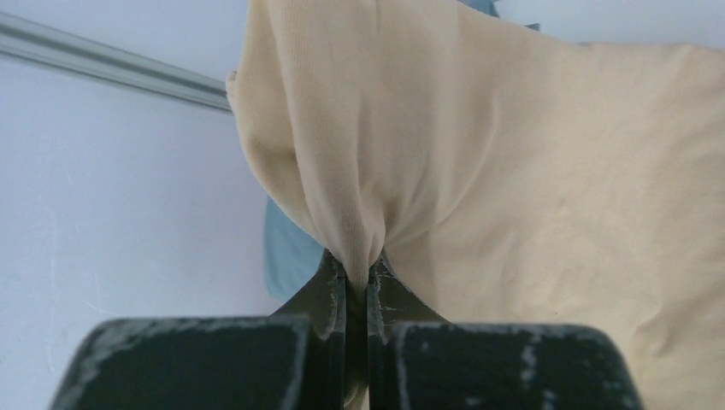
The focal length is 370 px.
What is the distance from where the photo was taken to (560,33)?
268mm

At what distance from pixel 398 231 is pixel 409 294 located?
0.06m

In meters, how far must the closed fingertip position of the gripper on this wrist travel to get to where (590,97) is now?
0.16

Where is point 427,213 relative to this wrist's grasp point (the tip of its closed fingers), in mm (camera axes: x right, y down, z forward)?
(29, -15, 10)

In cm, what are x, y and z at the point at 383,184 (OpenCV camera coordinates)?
(0.7, -0.8, 14.0)

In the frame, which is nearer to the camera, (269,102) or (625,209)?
(269,102)

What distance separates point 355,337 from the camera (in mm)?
83

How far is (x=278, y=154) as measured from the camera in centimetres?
12.7

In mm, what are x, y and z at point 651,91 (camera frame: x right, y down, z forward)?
(165, -65, 209)

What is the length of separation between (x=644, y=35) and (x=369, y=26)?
8.44 inches

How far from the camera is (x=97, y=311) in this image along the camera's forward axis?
0.36 m

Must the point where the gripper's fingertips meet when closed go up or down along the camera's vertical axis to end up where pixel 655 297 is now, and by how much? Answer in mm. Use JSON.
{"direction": "down", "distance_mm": 33}

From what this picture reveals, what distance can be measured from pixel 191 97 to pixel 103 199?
15.7 centimetres

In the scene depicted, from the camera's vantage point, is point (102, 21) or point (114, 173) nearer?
point (102, 21)

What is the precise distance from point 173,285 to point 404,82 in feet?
1.28

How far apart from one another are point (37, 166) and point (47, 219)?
4.9 centimetres

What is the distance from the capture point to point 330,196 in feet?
0.37

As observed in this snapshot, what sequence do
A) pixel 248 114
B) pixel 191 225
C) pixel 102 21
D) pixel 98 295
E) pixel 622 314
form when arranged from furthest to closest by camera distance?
pixel 191 225 → pixel 98 295 → pixel 102 21 → pixel 622 314 → pixel 248 114

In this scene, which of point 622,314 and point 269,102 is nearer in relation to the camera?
point 269,102

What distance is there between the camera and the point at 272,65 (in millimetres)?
125

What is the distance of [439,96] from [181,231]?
1.256ft

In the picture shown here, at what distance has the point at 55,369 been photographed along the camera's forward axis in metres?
0.34

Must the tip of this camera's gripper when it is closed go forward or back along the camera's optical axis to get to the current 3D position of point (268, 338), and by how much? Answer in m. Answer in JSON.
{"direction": "back", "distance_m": 0.116}

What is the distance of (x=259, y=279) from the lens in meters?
0.50

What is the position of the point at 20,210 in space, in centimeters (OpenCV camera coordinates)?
(-31.1, 0.5, 32.8)

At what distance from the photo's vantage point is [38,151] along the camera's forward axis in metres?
0.34

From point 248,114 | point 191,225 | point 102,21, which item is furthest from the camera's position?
point 191,225
